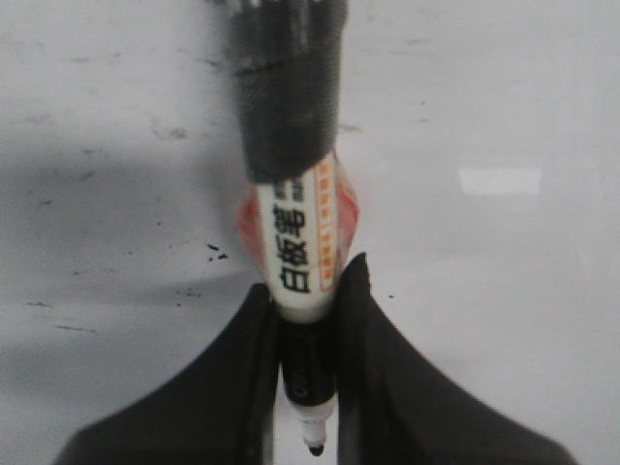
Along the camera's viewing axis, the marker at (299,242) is 0.095 m out.
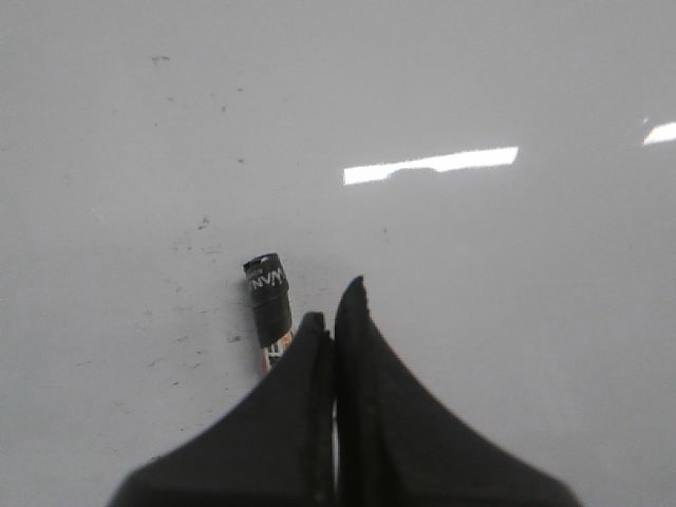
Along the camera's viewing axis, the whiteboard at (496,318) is 0.298 m out.
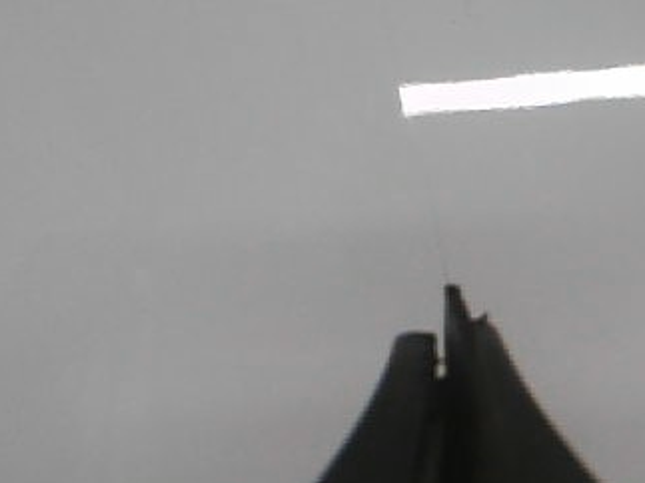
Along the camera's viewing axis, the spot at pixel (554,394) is 0.322 m out.
